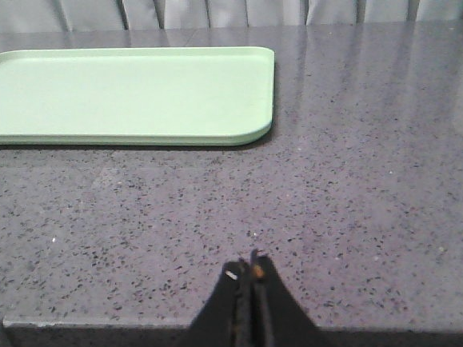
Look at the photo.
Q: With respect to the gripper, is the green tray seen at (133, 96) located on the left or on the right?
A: left
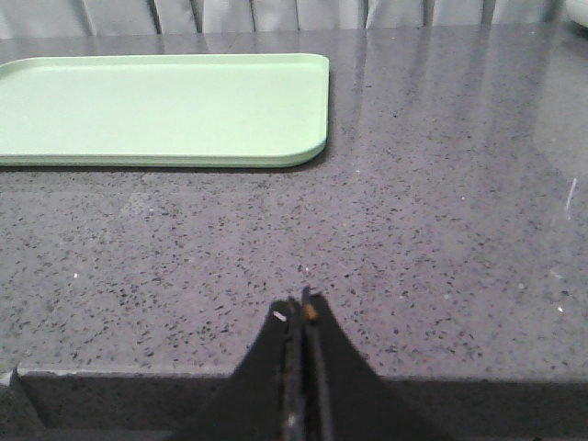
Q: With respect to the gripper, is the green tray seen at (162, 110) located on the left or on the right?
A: left
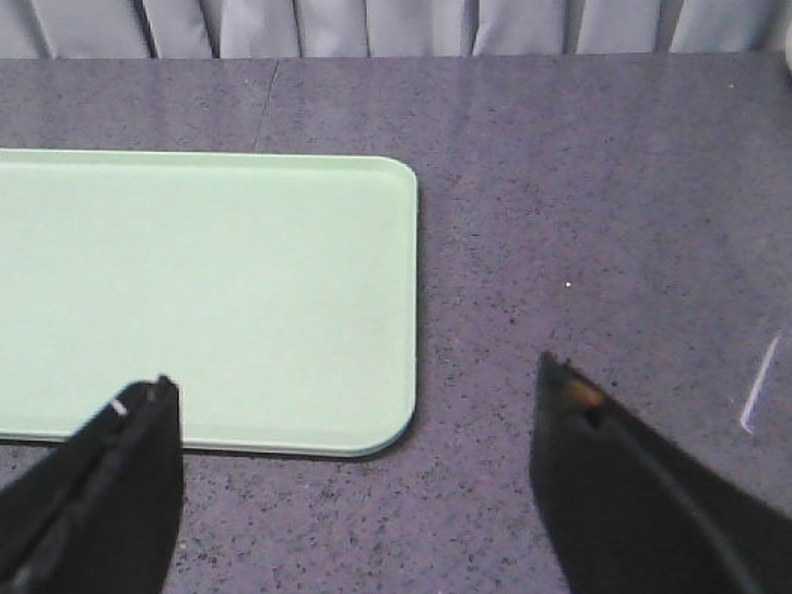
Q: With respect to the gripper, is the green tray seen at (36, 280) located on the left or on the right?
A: left
